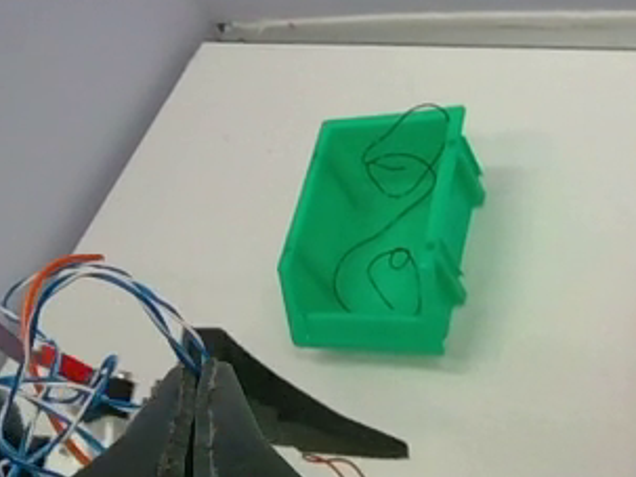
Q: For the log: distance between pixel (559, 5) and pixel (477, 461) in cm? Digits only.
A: 41.5
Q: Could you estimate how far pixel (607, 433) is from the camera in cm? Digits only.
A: 53.3
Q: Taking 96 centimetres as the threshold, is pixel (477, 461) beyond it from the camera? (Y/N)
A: N
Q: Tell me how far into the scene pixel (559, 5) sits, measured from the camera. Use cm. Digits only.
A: 75.5
